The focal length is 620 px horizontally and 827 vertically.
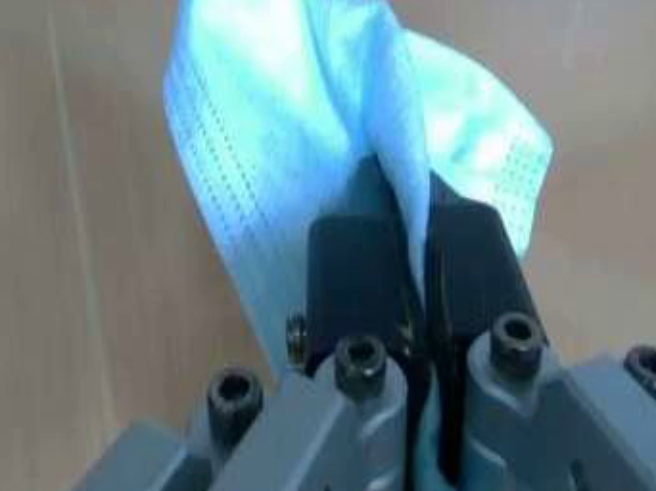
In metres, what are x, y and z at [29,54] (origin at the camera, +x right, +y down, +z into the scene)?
(-0.146, -0.070, 0.298)

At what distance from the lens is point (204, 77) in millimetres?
144

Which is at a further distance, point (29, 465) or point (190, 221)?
point (190, 221)

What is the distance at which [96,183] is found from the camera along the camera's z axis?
0.27 m

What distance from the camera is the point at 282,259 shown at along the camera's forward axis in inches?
5.63

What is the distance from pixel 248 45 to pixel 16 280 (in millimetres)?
160

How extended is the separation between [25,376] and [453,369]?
0.635 ft

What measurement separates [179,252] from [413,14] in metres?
0.15

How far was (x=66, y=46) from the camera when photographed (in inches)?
11.83

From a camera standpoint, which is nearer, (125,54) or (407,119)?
(407,119)

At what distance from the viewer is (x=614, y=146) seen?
0.29 m

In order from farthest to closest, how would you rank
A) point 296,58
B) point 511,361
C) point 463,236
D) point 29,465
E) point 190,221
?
point 190,221, point 29,465, point 296,58, point 463,236, point 511,361

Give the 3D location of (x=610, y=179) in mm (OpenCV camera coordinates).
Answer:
(132, -23, 286)

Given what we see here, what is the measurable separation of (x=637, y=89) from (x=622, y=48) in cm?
2.1

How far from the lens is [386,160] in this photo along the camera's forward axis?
0.425ft

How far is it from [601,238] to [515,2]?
0.369 ft

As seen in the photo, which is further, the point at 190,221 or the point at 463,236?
the point at 190,221

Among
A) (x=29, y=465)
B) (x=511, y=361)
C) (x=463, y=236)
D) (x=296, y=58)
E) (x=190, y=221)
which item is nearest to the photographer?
(x=511, y=361)

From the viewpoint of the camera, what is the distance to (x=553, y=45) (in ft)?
1.04

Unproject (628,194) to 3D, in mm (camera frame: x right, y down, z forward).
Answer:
(139, -18, 283)

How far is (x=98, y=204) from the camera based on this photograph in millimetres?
267

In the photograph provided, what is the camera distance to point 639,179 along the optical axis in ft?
0.94

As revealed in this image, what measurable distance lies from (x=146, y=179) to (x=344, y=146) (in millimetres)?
157
